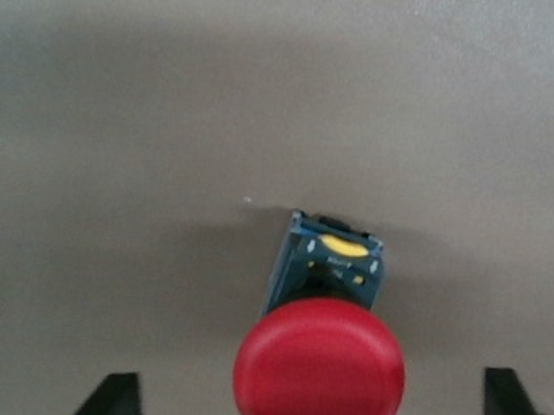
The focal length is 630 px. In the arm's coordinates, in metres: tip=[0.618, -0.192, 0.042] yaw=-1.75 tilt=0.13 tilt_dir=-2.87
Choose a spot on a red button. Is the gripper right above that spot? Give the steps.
Red button: at (318, 367)
Going straight down, the gripper lands at: (314, 388)
Error right in the picture: about 0.002 m
Error up in the picture: about 0.021 m
Picture right, in the arm's axes = (cos(yaw), sin(yaw)) = (cos(-1.75), sin(-1.75)) = (-0.178, -0.984)
Picture up, in the arm's axes = (-sin(yaw), cos(yaw)) = (0.984, -0.178)
Move = error right * picture right + error up * picture up = 0.002 * (-0.178, -0.984) + 0.021 * (0.984, -0.178) = (0.020, -0.006) m
New position = tip + move = (0.618, -0.192) + (0.020, -0.006) = (0.638, -0.198) m
Length of the move = sqrt(0.020^2 + (-0.006)^2) = 0.021 m
Lined up (within 0.02 m)? 0.021 >= 0.02, so no
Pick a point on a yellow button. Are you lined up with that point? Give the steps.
Yellow button: at (339, 246)
Going straight down, the gripper lands at: (314, 388)
Error right in the picture: about 0.008 m
Error up in the picture: about 0.034 m
Picture right, in the arm's axes = (cos(yaw), sin(yaw)) = (cos(-1.75), sin(-1.75)) = (-0.178, -0.984)
Picture up, in the arm's axes = (-sin(yaw), cos(yaw)) = (0.984, -0.178)
Move = error right * picture right + error up * picture up = 0.008 * (-0.178, -0.984) + 0.034 * (0.984, -0.178) = (0.032, -0.014) m
New position = tip + move = (0.618, -0.192) + (0.032, -0.014) = (0.650, -0.206) m
Length of the move = sqrt(0.032^2 + (-0.014)^2) = 0.035 m
Lined up (within 0.02 m)? 0.035 >= 0.02, so no
